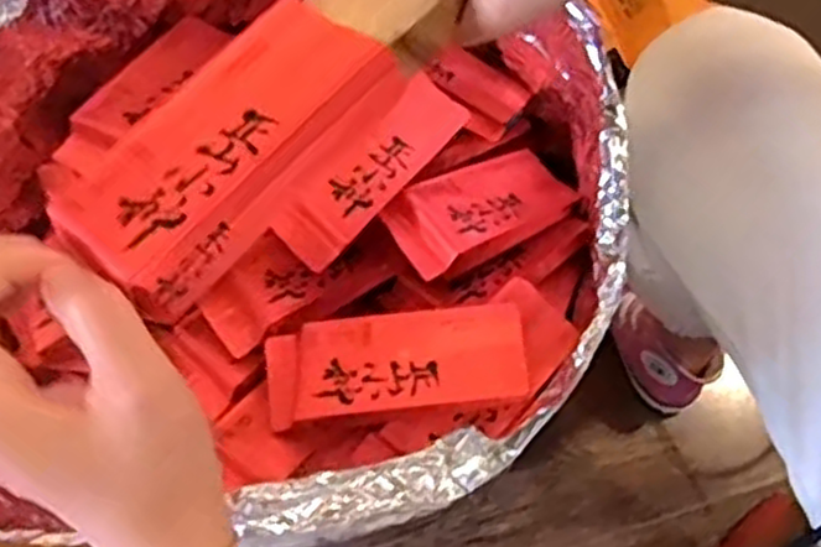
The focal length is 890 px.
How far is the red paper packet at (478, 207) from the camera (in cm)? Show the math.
Endpoints: (400, 249), (547, 169)
True span ≈ 10.2 cm
Span in pixels = √((547 - 400)² + (249 - 169)²) = 167 px
Distance = focal length · true span / span in pixels = 890 · 10.2 / 167 = 54.4 cm
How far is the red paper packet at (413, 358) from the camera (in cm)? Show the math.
Endpoints: (267, 379), (525, 346)
True span ≈ 13.8 cm
Span in pixels = √((525 - 267)² + (379 - 346)²) = 260 px
Distance = focal length · true span / span in pixels = 890 · 13.8 / 260 = 47.2 cm
